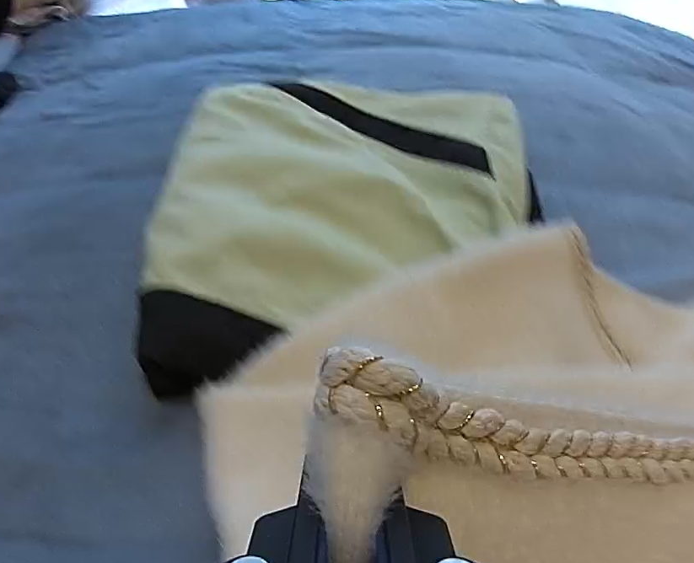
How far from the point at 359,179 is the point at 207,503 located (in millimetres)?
236

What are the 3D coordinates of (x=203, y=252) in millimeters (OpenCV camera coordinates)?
(-90, -19, 319)

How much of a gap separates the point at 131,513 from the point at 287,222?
8.02 inches

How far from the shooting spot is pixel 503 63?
649 millimetres

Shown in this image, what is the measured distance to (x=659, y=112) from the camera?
58.5 cm

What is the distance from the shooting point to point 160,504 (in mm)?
240

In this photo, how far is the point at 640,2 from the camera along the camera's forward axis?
949 millimetres

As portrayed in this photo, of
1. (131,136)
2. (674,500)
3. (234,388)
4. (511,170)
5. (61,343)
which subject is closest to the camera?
(674,500)

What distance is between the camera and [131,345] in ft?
1.047

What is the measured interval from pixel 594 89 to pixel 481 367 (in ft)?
1.688

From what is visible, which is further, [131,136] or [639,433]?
[131,136]

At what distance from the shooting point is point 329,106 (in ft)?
1.508

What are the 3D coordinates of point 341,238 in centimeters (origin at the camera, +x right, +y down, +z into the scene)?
(-0.4, -2.8, 33.7)

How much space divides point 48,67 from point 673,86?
1.039 meters

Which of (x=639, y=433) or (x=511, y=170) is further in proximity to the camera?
(x=511, y=170)

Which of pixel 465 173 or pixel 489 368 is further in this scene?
pixel 465 173

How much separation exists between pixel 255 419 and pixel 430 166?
0.236 meters

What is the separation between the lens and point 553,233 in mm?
315

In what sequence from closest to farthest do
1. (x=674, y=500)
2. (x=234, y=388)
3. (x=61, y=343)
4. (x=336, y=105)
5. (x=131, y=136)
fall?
1. (x=674, y=500)
2. (x=234, y=388)
3. (x=61, y=343)
4. (x=336, y=105)
5. (x=131, y=136)

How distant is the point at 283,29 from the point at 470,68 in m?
0.333

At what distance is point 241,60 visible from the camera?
0.666 m

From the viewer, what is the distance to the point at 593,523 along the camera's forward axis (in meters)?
0.124

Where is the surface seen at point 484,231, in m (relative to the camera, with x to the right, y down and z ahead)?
(0.089, -0.034, 0.329)
